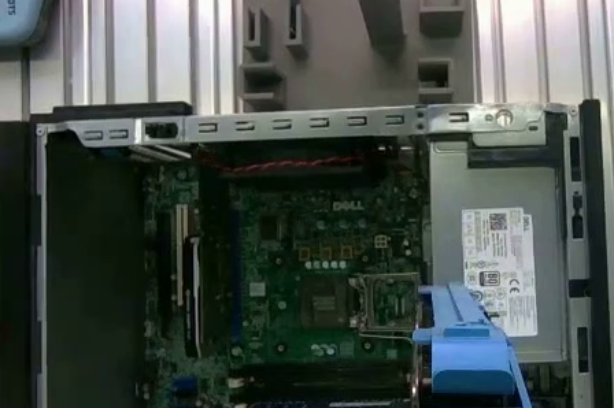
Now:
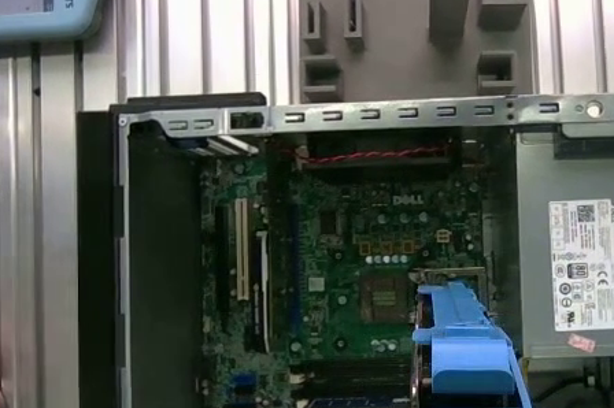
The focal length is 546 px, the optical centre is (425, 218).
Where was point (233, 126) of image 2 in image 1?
[149, 136]
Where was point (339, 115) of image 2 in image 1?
[251, 125]
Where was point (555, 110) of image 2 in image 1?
[465, 119]
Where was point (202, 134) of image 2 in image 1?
[119, 144]
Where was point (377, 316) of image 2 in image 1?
[317, 321]
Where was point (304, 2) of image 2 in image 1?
[246, 9]
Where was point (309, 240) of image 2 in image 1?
[249, 245]
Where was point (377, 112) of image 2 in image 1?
[289, 122]
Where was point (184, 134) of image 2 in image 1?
[100, 144]
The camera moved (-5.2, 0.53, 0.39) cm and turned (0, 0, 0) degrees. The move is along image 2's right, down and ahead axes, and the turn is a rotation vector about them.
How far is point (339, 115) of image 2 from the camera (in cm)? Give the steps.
In image 1: (251, 125)
Lens distortion: small
With the camera's turn undone = (251, 125) rotated by (0, 0, 0) degrees = (251, 125)
Parallax in x = 251 − 339 = -88 px
Pixels from centre = 251 − 425 = -174 px
Depth = (focal length × move right − pixels from centre × move ahead) / parallax = (546 × (-5.2) − (-174) × 0.39) / (-88) = (-2839.2 − (-67.86)) / (-88) = -2771.34 / (-88) = 31.5 cm
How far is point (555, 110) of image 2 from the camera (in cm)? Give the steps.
In image 1: (465, 119)
Lens distortion: small
With the camera's turn undone = (465, 119) rotated by (0, 0, 0) degrees = (465, 119)
Parallax in x = 465 − 555 = -90 px
Pixels from centre = 465 − 425 = 40 px
Depth = (focal length × move right − pixels from centre × move ahead) / parallax = (546 × (-5.2) − 40 × 0.39) / (-90) = (-2839.2 − 15.6) / (-90) = -2854.8 / (-90) = 31.7 cm
